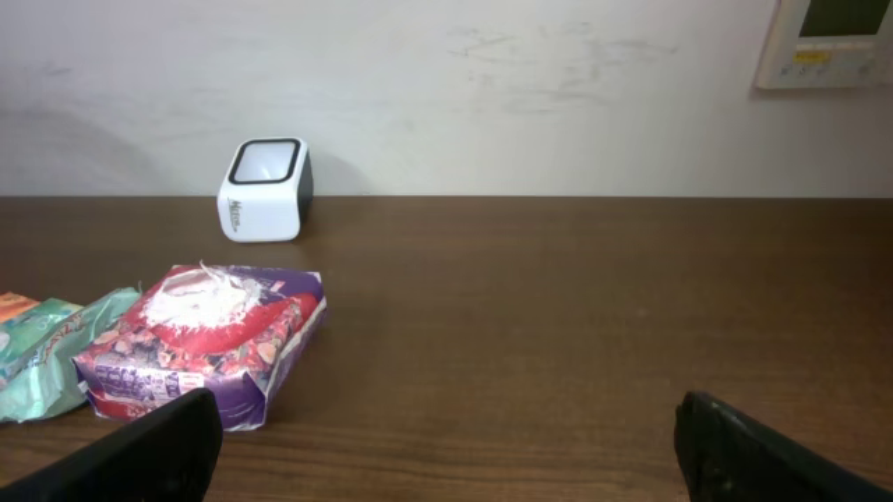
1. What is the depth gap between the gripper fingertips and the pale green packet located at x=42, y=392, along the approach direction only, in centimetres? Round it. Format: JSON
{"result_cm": 15}
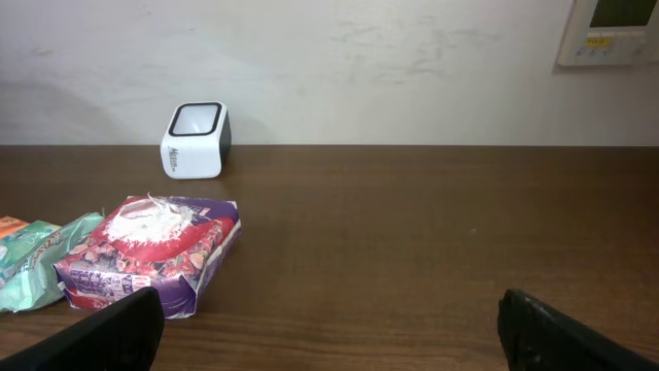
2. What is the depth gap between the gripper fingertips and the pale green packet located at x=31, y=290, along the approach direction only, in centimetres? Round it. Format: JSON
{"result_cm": 15}
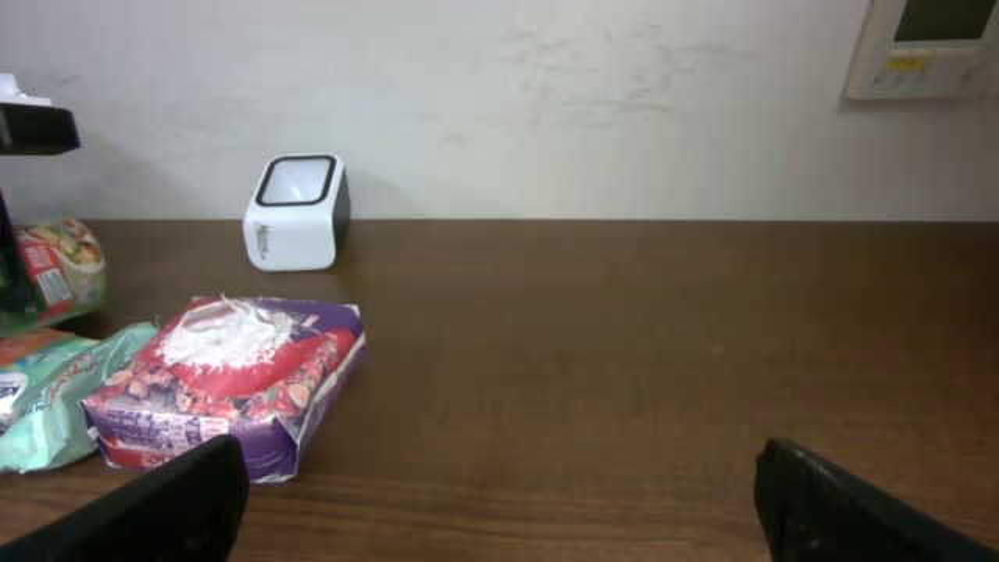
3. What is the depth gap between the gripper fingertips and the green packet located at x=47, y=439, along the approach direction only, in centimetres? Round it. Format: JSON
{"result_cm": 14}
